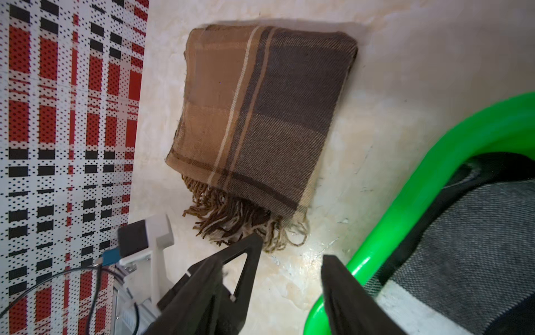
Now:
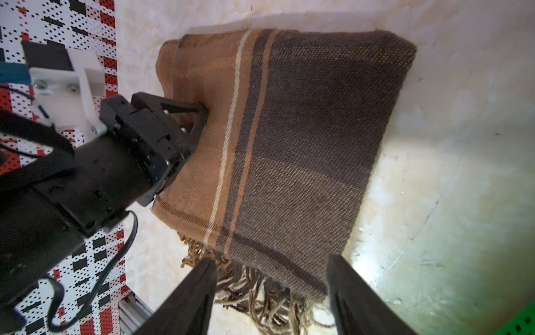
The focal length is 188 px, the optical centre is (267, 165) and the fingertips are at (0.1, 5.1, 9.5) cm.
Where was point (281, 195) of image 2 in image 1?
[270, 142]
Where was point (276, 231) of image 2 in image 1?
[264, 169]
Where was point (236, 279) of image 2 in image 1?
[229, 217]
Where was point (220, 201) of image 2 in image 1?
[224, 149]
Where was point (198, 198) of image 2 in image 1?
[207, 148]
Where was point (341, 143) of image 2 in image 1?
[313, 103]
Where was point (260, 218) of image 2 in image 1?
[254, 160]
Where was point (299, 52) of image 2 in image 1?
[289, 41]
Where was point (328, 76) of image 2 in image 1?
[306, 58]
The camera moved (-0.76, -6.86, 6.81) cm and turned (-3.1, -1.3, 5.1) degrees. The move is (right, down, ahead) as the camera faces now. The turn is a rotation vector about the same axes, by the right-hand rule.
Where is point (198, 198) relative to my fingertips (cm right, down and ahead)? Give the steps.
Match in image 1: (207, 148)
Lens distortion: small, but non-square pixels can throw off triangulation
Depth by eye ≈ 23.8 cm
Right of the camera ≈ -8.7 cm
Down from the camera ≈ 3.8 cm
Offset = (right, down, depth) - fingertips = (-8.7, 3.8, 23.8) - (0.1, 5.1, 9.5) = (-8.8, -1.3, 14.3) cm
If I closed now, would that point be between the fingertips? no
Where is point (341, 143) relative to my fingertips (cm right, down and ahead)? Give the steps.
Match in image 1: (313, 103)
Lens distortion: small, but non-square pixels can throw off triangulation
Depth by eye ≈ 15.3 cm
Right of the camera = (x - centre x) × depth / focal length = (341 - 267) × 15.3 / 188 = 6.0 cm
Down from the camera = (y - centre y) × depth / focal length = (143 - 165) × 15.3 / 188 = -1.8 cm
Offset = (right, down, depth) - fingertips = (6.0, -1.8, 15.3) - (0.1, 5.1, 9.5) = (5.9, -6.9, 5.8) cm
If I closed now, would that point be between the fingertips? no
